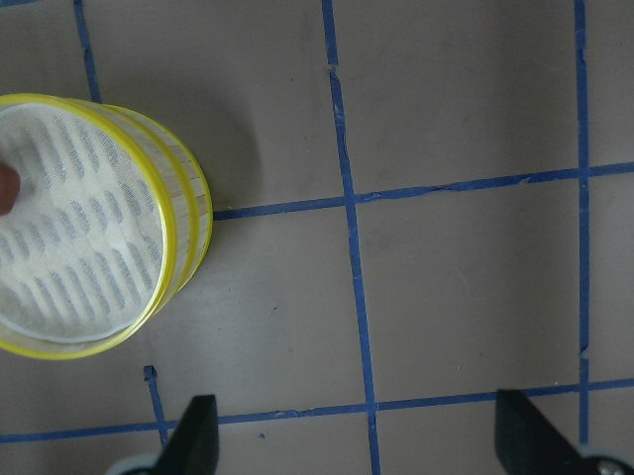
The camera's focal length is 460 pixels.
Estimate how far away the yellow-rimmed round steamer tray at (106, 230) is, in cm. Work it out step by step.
True size ≈ 20.7 cm
Edges: (105, 106), (105, 349)
Apparent size = 349 - 106 = 243 px
Distance from the camera = focal length · true size / apparent size = 460 · 20.7 / 243 = 39.2 cm
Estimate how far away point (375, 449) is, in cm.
53.5
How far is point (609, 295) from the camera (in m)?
0.488
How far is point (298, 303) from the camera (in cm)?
50.4
